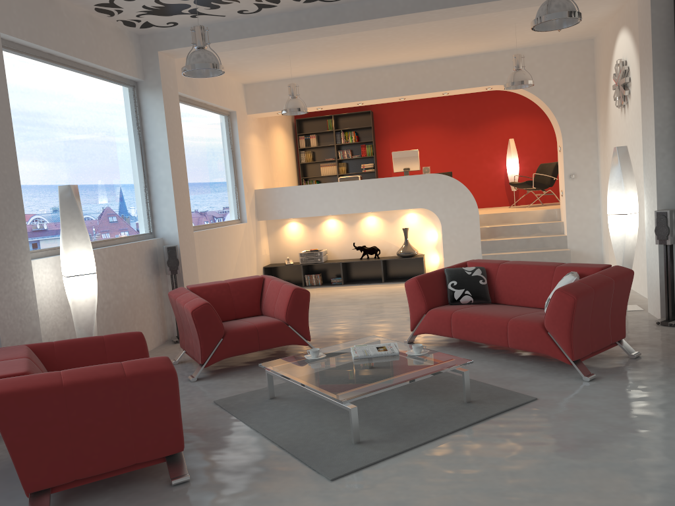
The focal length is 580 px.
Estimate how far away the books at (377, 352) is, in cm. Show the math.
Endpoints: (351, 353), (398, 348)
Real size ≈ 36.1 cm
Apparent size = √((398 − 351)² + (353 − 348)²) = 47 px
Distance from the camera = focal length × real size ÷ apparent size = 580 × 36.1 ÷ 47 = 445.5 cm
